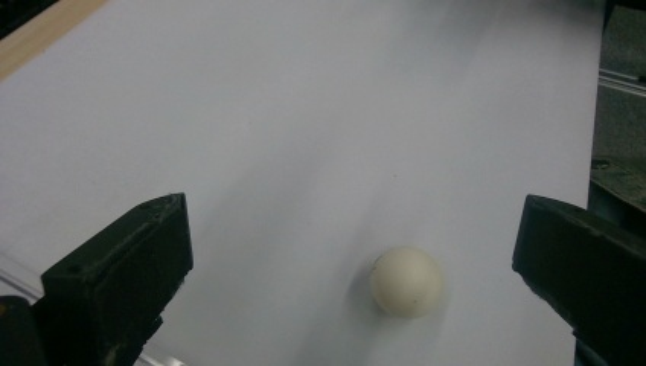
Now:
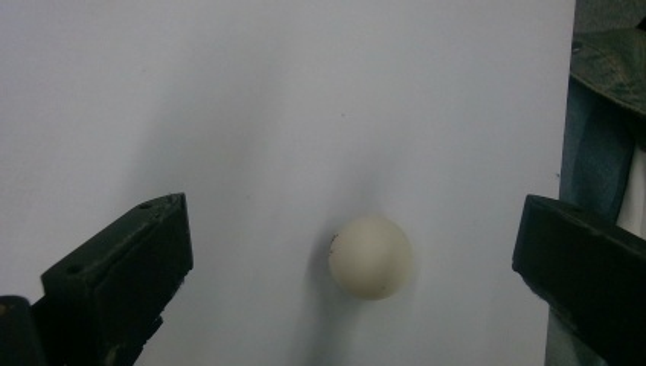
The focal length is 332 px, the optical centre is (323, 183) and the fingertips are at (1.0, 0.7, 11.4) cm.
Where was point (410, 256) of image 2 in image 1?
[440, 286]
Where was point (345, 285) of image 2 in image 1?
[381, 297]
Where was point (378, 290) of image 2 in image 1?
[411, 303]
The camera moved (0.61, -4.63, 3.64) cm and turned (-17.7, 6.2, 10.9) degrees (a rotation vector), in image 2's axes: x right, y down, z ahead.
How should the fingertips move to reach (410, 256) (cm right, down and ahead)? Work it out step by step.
Same point in image 1: (440, 286)
Lens distortion: small
Without the rotation = (440, 286) rotated by (17.7, -6.2, -10.9) degrees = (404, 160)
Parallax in y = 160 - 256 = -96 px
Pixels from centre = 160 - 183 = -23 px
Depth = (focal length · move down - pixels from centre · move ahead) / parallax = (332 · (-4.63) - (-23) · 3.64) / (-96) = (-1537.16 - (-83.72)) / (-96) = -1453.44 / (-96) = 15.1 cm
Right of the camera = (x - centre x) · depth / focal length = (410 - 323) · 15.1 / 332 = 4.0 cm
Down from the camera = (y - centre y) · depth / focal length = (256 - 183) · 15.1 / 332 = 3.3 cm
Offset = (right, down, depth) - fingertips = (4.0, 3.3, 15.1) - (1.0, 0.7, 11.4) = (3.0, 2.6, 3.7) cm
Between the fingers? no
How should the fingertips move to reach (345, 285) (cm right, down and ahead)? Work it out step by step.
Same point in image 1: (381, 297)
Lens distortion: small
Without the rotation = (381, 297) rotated by (17.7, -6.2, -10.9) degrees = (352, 181)
Parallax in y = 181 - 285 = -104 px
Pixels from centre = 181 - 183 = -2 px
Depth = (focal length · move down - pixels from centre · move ahead) / parallax = (332 · (-4.63) - (-2) · 3.64) / (-104) = (-1537.16 - (-7.28)) / (-104) = -1529.88 / (-104) = 14.7 cm
Right of the camera = (x - centre x) · depth / focal length = (345 - 323) · 14.7 / 332 = 1.0 cm
Down from the camera = (y - centre y) · depth / focal length = (285 - 183) · 14.7 / 332 = 4.5 cm
Offset = (right, down, depth) - fingertips = (1.0, 4.5, 14.7) - (1.0, 0.7, 11.4) = (0.0, 3.8, 3.3) cm
Between the fingers? no
